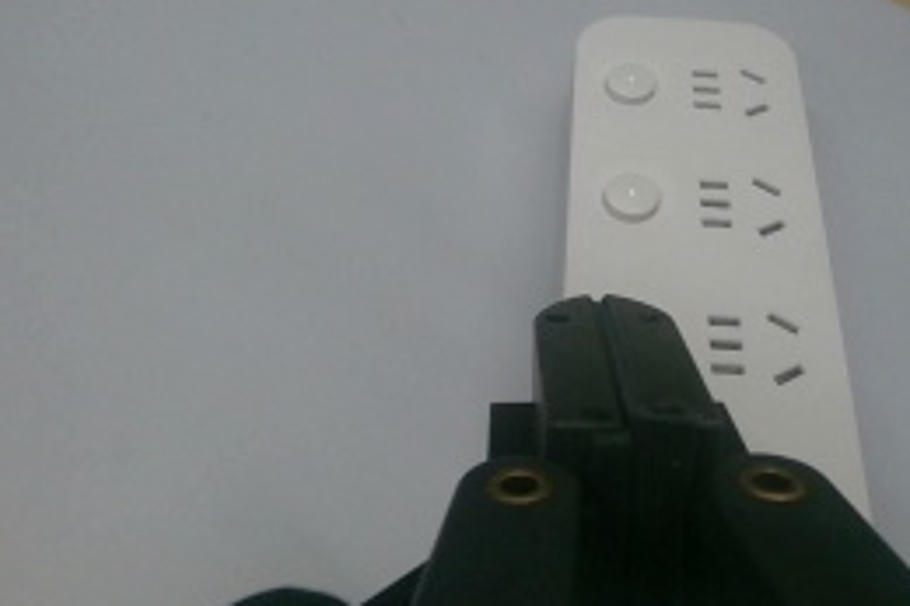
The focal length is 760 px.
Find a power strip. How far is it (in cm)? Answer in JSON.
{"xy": [691, 208], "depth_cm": 19.2}
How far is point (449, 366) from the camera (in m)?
0.206
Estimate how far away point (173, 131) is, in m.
0.247
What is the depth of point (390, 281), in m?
0.219
